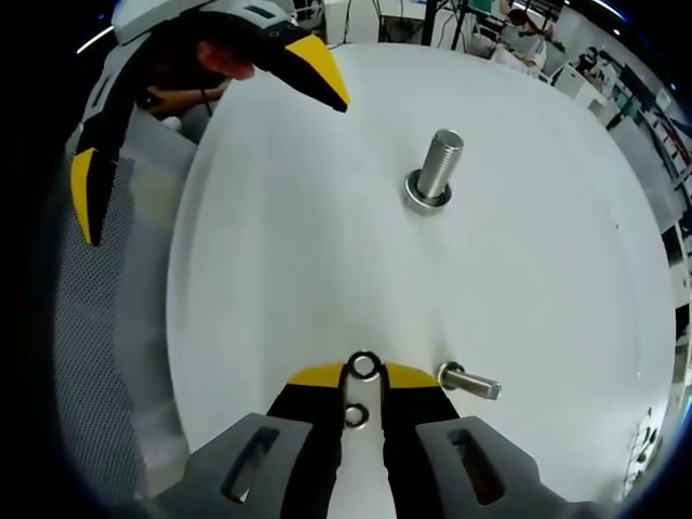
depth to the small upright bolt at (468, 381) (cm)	10
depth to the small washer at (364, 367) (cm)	13
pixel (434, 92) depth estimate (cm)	23
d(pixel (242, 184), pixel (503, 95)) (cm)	42
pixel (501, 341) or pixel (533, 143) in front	pixel (501, 341)
